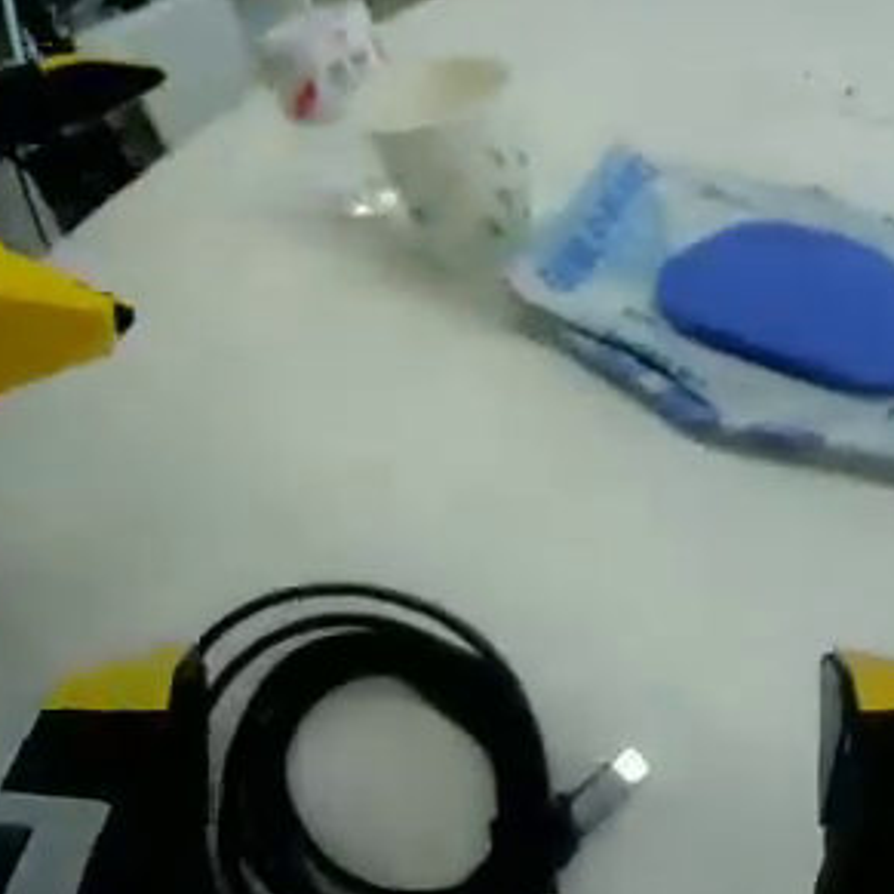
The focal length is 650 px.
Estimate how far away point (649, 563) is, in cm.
18.1
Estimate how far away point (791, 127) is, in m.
0.322
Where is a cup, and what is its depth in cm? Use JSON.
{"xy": [456, 142], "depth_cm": 23.7}
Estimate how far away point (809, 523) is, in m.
0.176
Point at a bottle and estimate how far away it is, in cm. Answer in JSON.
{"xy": [305, 19], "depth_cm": 26.3}
